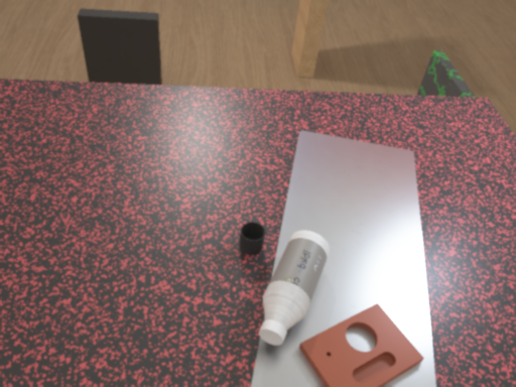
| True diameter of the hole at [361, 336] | 4cm |
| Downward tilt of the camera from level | 44° |
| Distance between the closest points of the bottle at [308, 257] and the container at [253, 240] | 3cm |
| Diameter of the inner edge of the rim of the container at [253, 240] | 3cm |
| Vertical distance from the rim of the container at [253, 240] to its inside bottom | 3cm |
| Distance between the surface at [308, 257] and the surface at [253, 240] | 8cm |
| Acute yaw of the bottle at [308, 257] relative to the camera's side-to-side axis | 68° |
